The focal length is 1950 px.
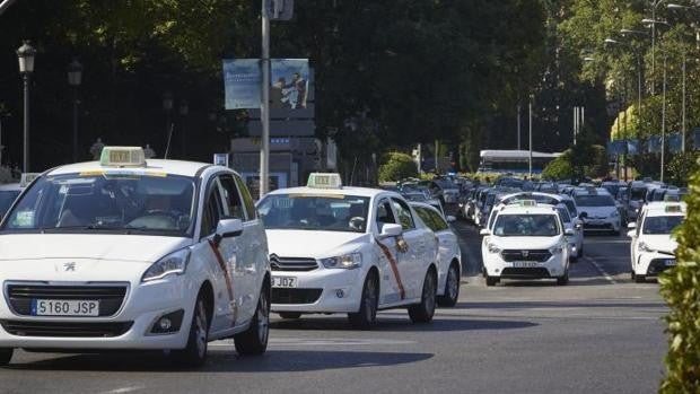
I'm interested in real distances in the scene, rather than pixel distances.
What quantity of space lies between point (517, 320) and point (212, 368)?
967 cm

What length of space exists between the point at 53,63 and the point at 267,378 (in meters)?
42.7

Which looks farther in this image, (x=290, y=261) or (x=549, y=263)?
(x=549, y=263)

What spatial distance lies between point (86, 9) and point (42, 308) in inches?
1412

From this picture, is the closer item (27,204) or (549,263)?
(27,204)

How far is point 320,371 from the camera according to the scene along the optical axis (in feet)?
49.8

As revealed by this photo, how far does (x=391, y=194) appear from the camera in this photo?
76.5 ft

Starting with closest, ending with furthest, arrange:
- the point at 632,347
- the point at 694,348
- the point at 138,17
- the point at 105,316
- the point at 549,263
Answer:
the point at 694,348 → the point at 105,316 → the point at 632,347 → the point at 549,263 → the point at 138,17

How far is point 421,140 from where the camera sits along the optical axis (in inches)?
2667

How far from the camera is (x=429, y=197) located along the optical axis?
2589 inches

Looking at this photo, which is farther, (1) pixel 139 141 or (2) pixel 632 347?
(1) pixel 139 141

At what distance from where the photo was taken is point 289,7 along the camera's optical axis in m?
35.9

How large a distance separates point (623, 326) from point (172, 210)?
843 centimetres

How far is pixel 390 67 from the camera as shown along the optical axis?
2537 inches

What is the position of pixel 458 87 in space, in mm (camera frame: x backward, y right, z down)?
(-63875, 3563, -3581)

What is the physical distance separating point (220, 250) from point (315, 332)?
5.31m

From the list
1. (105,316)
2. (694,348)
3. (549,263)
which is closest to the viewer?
(694,348)

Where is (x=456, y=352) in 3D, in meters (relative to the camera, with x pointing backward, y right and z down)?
(-17.58, 0.96, 1.40)

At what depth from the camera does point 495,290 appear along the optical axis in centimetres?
3719

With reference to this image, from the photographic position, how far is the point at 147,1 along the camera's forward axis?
167 feet

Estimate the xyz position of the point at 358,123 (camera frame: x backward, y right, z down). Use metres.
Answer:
(-66.81, 0.29, -2.51)

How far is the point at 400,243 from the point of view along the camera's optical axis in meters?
22.4

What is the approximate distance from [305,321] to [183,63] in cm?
4148
